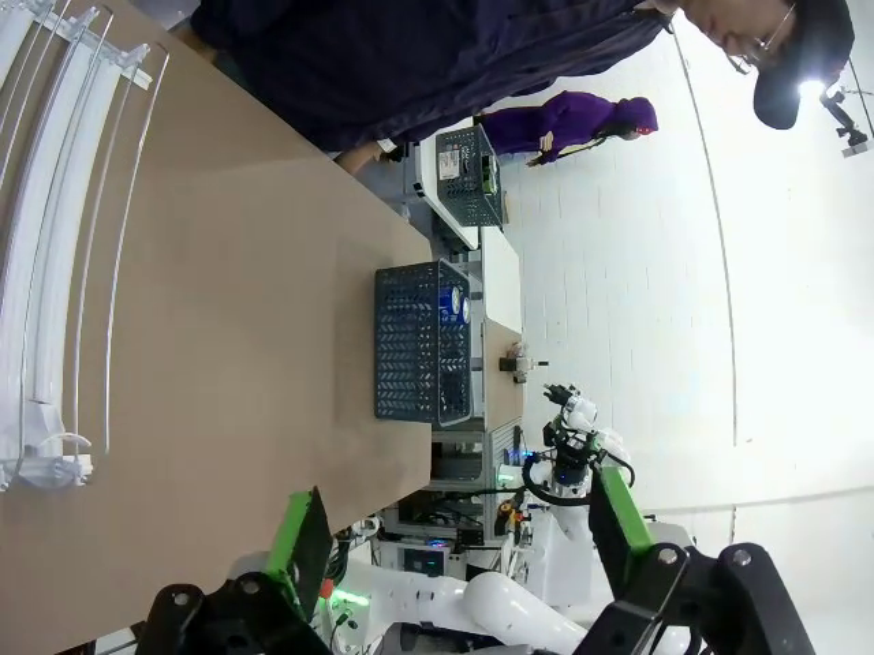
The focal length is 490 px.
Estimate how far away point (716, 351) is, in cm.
378.8
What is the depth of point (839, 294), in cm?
336.1
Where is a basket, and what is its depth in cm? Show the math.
Location: (424, 351)
Endpoints: (422, 264), (422, 422)
Span in the image = 422 - 264 = 158 px
Real span ≈ 27.7 cm
Distance from the camera = focal length * real span / span in the image = 490 * 27.7 / 158 = 85.9 cm
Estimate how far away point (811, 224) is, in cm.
348.5
